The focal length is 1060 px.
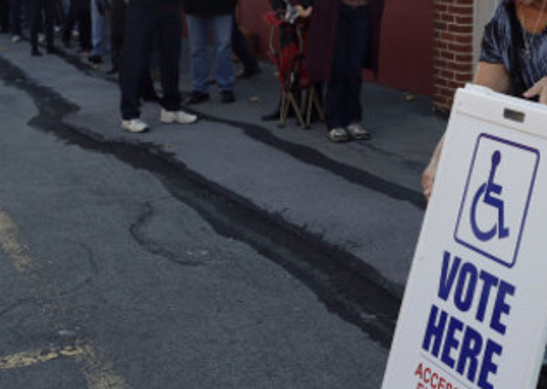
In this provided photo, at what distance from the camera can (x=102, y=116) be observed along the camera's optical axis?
1029 centimetres

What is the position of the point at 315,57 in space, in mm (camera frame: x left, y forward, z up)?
(-348, 8682, 1122)

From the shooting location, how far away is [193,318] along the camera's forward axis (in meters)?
5.04

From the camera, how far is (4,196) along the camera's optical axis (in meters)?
7.41

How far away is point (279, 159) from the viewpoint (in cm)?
822

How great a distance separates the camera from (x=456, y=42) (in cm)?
924

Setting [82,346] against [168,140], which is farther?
[168,140]

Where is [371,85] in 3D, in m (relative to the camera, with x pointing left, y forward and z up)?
(-1.08, 11.68, 1.21)

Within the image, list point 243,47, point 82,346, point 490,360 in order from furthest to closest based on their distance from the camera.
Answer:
point 243,47 → point 82,346 → point 490,360

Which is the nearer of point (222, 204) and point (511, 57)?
point (511, 57)

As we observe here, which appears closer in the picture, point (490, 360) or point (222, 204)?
point (490, 360)

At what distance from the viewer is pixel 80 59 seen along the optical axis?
15.1 metres

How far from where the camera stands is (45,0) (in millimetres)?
15640

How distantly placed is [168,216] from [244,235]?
2.17 ft

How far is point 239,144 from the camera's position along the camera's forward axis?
28.9ft

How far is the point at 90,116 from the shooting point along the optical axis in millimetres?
10330

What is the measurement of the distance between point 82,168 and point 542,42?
201 inches

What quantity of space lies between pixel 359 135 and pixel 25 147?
2807mm

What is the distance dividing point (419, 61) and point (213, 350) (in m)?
6.76

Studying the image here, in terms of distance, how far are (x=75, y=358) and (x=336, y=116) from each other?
4.65m

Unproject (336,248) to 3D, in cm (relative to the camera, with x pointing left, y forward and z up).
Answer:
(-36, 604, -30)

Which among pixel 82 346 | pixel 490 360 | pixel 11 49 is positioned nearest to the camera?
pixel 490 360

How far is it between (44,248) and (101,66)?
8.32m
